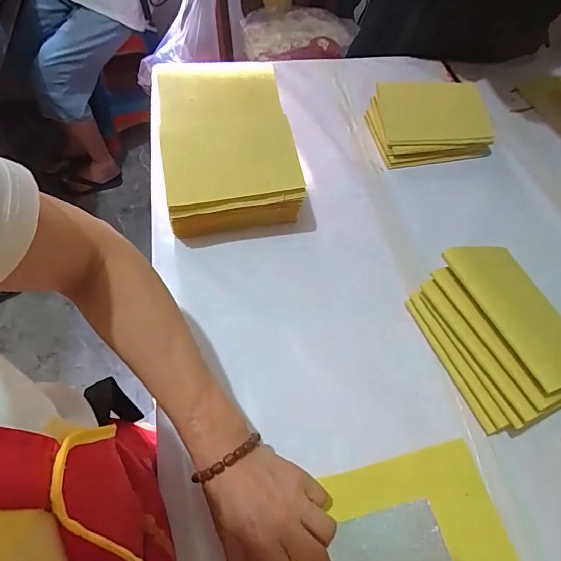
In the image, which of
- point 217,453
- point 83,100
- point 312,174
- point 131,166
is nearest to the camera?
point 217,453

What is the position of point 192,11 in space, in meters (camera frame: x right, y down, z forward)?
(-0.257, -0.780, 1.177)

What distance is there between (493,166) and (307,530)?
1.827 feet

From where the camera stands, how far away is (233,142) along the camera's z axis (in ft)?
1.702

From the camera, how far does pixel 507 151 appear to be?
63.1 cm

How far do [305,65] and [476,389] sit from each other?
623 mm

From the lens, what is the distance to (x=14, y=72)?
1.323m

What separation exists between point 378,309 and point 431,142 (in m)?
0.290

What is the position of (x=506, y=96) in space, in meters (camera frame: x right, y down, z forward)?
(0.401, -0.328, 0.721)

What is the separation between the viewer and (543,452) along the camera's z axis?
16.43 inches

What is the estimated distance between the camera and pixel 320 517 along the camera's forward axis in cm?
31.7

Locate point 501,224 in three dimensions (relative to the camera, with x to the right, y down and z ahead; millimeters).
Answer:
(287, -73, 528)

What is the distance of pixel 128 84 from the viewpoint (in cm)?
162.9

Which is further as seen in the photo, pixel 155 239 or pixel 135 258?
pixel 155 239

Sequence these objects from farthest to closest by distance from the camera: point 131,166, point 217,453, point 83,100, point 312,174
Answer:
1. point 131,166
2. point 83,100
3. point 312,174
4. point 217,453

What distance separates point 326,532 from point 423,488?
115 mm

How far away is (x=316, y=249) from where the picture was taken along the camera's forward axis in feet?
1.687

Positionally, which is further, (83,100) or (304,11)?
(83,100)

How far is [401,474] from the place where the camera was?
38.1cm

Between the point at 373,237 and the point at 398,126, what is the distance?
0.624 ft

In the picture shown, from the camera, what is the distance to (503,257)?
46.5 centimetres

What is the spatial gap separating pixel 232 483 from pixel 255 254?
10.65 inches

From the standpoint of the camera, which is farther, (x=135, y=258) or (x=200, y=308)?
(x=200, y=308)
